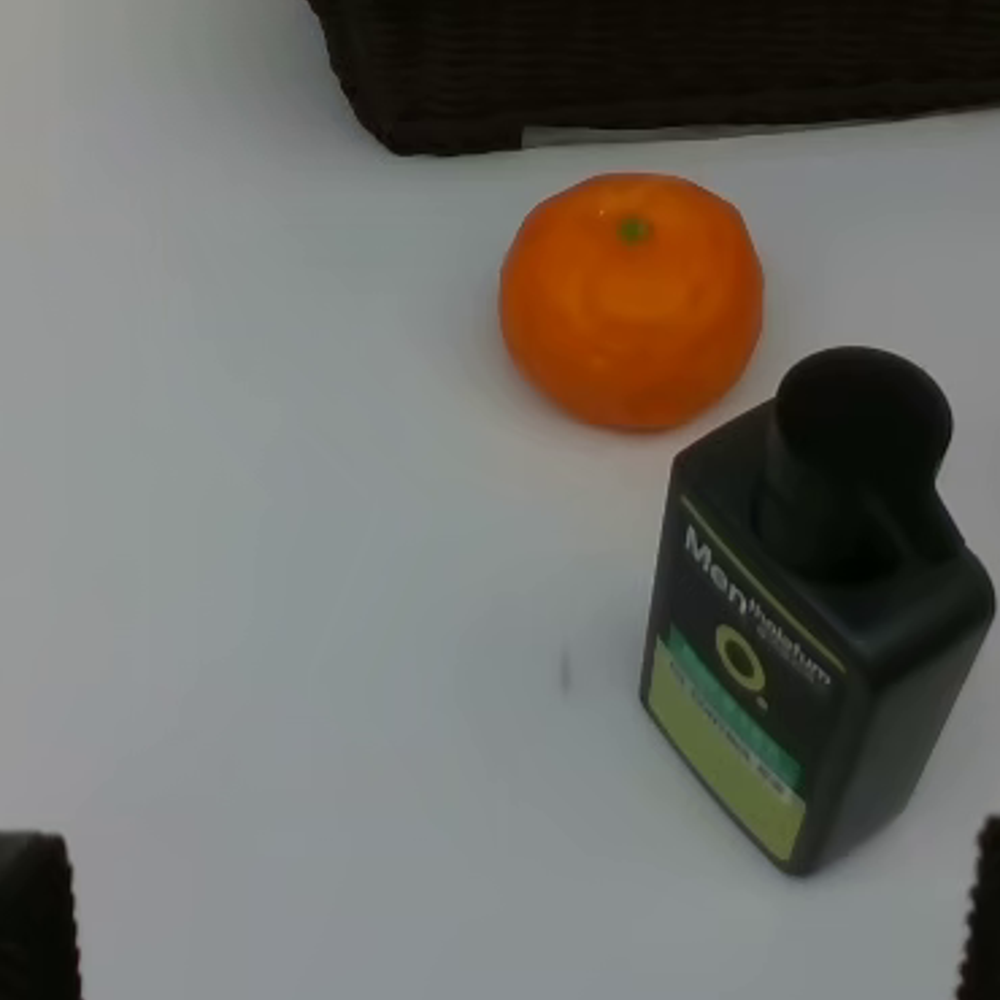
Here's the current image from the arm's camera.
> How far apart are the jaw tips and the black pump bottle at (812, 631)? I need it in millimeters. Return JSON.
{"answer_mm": 204}
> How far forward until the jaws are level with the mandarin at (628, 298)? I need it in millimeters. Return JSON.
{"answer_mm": 317}
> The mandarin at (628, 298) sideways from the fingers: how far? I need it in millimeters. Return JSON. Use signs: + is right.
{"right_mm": 39}
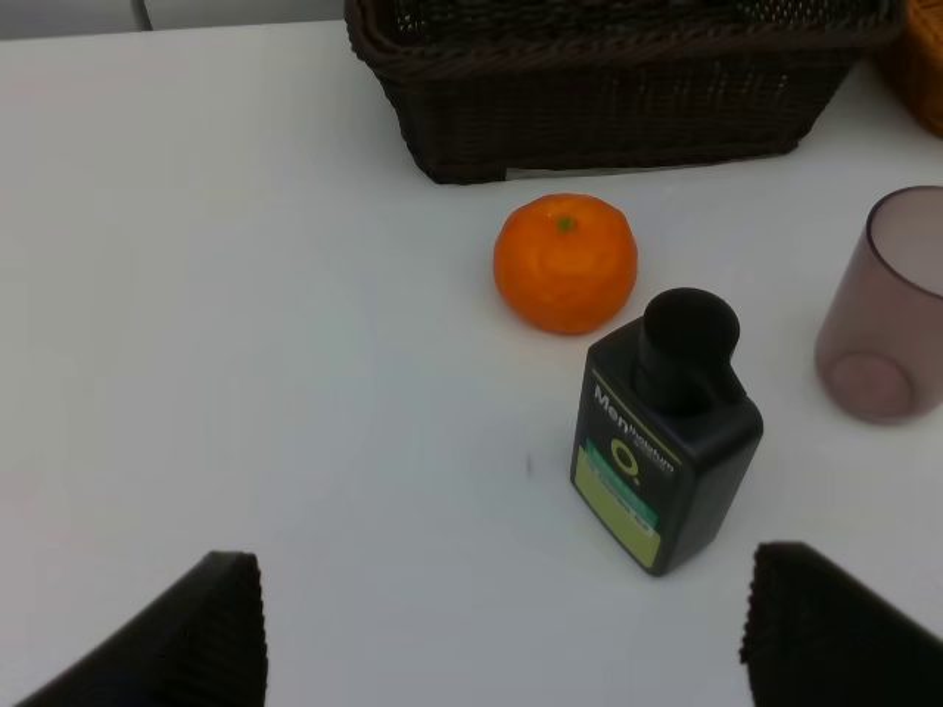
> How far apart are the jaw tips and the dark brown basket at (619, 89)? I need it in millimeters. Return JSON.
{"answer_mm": 407}
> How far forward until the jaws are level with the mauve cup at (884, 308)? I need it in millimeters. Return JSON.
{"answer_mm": 250}
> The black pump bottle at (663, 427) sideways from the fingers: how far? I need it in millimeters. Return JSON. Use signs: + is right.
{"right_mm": 63}
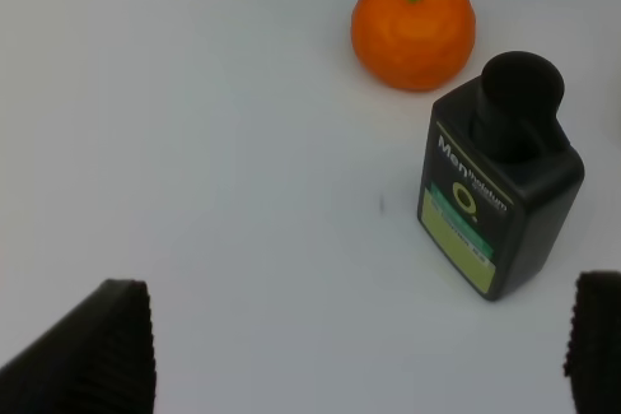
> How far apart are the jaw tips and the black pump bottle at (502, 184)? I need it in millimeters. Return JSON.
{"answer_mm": 202}
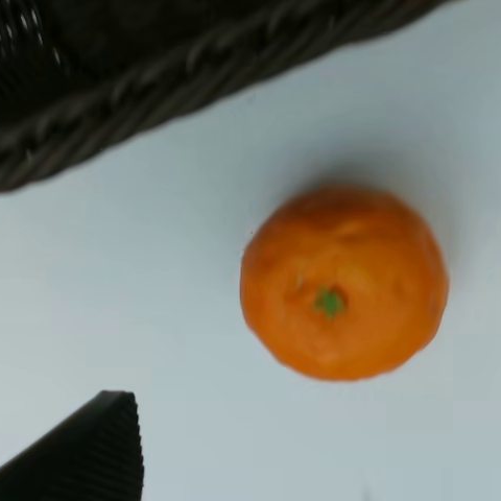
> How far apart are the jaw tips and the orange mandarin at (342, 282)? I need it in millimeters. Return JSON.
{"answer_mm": 82}
